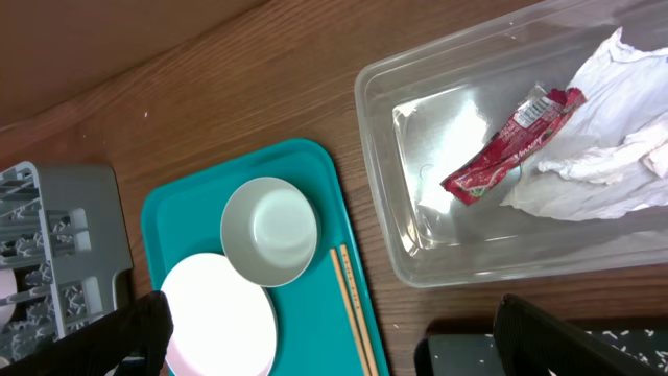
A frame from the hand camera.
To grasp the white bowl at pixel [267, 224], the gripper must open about 4.4 in.
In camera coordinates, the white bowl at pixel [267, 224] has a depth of 16.5 in.
